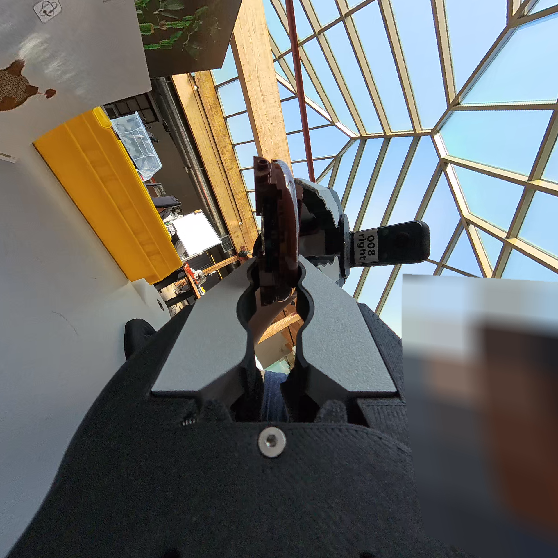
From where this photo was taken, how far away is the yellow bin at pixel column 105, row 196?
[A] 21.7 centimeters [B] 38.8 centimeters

[B] 38.8 centimeters

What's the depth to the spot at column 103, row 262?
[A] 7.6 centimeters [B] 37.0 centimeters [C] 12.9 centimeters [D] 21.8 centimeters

[B] 37.0 centimeters

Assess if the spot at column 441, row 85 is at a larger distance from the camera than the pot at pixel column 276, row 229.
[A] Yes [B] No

[A] Yes

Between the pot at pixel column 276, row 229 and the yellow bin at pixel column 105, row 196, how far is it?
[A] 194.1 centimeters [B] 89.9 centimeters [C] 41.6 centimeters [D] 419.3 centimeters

[C] 41.6 centimeters

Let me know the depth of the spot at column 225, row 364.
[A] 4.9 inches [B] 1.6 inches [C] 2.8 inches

[C] 2.8 inches

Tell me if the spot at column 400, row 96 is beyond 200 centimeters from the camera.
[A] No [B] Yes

[B] Yes

